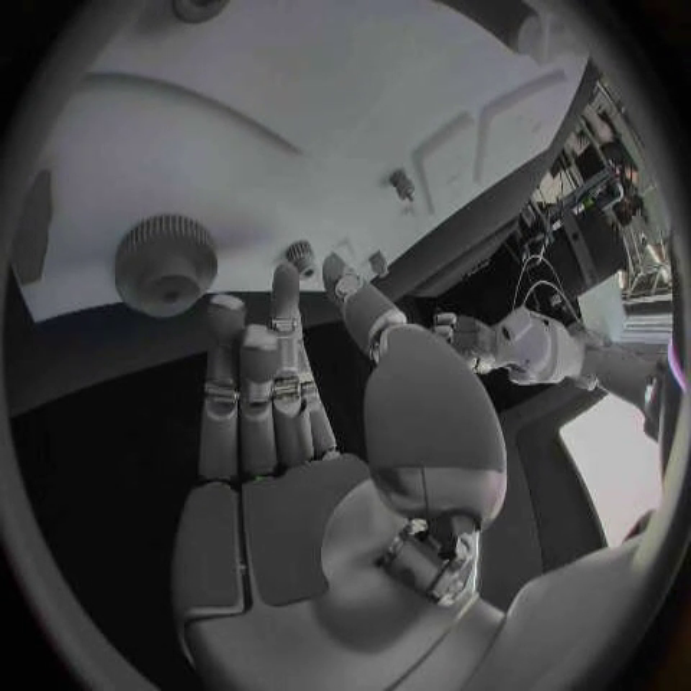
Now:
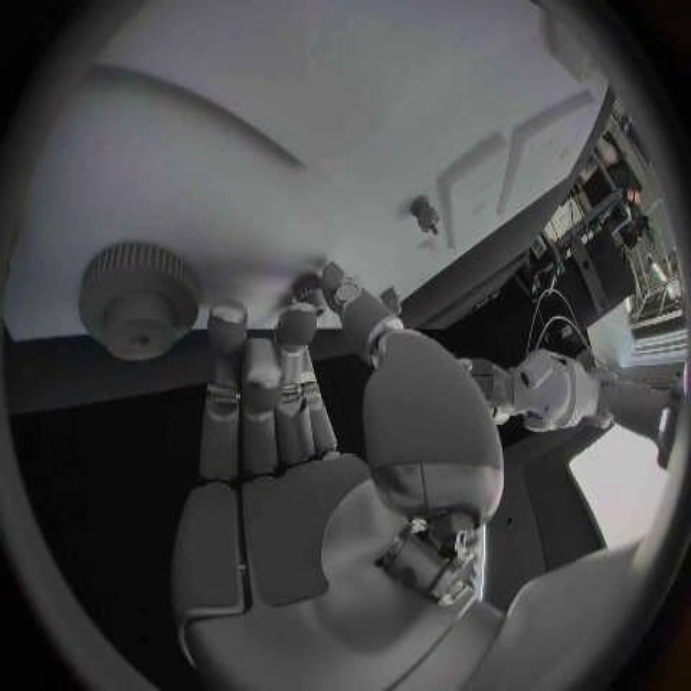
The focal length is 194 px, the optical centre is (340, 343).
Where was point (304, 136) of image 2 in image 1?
[303, 133]
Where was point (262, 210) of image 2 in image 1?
[269, 187]
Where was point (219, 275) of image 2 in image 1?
[231, 242]
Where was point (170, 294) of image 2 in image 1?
[195, 256]
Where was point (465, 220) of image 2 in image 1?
[442, 189]
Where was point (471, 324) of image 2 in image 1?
[462, 293]
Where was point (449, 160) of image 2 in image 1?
[421, 139]
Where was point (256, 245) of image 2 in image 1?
[263, 215]
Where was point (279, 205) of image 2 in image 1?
[282, 182]
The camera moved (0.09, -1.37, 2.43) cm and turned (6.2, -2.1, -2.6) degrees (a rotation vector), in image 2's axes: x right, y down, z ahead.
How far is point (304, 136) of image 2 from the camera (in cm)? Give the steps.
In image 1: (303, 133)
Lens distortion: too large to triangulate
Estimated depth ≈ 4.4 cm
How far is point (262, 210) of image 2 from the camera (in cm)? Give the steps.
In image 1: (269, 187)
Lens distortion: too large to triangulate
Estimated depth ≈ 7.1 cm
